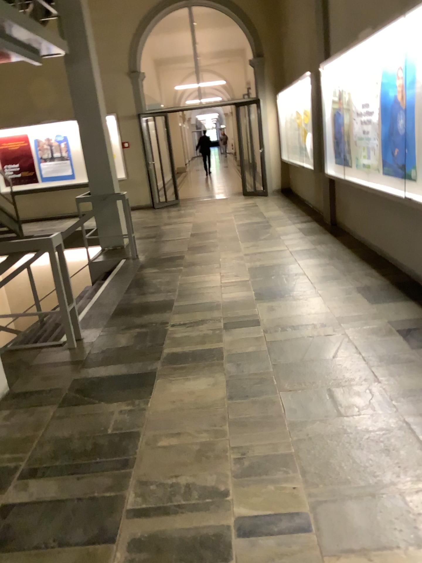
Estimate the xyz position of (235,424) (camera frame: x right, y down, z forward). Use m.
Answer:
(0.12, 0.76, 2.46)

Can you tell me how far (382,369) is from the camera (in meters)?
2.80

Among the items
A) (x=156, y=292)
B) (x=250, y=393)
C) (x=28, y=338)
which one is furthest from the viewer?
(x=156, y=292)

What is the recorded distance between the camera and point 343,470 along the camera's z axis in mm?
2039

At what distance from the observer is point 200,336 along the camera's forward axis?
361 cm

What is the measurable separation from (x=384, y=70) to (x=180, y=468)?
150 inches

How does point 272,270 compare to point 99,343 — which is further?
point 272,270

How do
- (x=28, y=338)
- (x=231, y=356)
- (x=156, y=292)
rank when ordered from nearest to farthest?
1. (x=231, y=356)
2. (x=28, y=338)
3. (x=156, y=292)

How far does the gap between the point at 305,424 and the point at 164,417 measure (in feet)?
2.53

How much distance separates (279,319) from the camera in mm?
3734

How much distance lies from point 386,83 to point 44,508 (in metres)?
4.19

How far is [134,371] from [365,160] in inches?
131

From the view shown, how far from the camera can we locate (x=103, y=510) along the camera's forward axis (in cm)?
198

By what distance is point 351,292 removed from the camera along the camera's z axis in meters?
4.14

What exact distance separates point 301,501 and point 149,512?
2.05ft

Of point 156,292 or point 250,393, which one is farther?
point 156,292

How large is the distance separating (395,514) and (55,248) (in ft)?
9.14

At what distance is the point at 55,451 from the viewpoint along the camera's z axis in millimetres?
2424

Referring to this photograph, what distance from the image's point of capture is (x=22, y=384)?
3.17m

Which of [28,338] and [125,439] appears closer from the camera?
[125,439]

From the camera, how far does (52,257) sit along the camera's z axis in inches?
137

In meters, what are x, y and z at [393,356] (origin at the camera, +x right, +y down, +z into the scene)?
(1.14, 0.48, 2.93)

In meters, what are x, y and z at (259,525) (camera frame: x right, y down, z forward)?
(0.18, 0.95, 1.80)
